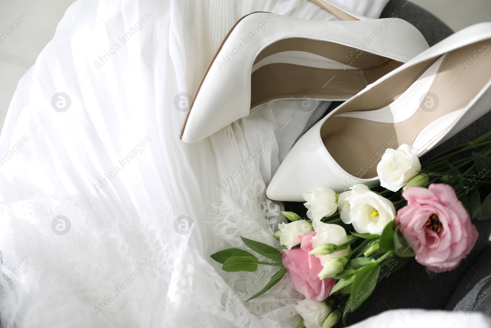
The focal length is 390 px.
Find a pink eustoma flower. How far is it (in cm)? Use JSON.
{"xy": [437, 227], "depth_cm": 32.4}
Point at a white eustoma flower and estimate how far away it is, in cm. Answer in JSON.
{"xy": [330, 238], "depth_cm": 33.3}
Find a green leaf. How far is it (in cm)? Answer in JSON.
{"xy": [363, 285], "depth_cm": 31.7}
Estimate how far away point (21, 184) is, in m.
0.392
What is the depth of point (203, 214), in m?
0.411
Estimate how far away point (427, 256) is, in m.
0.313
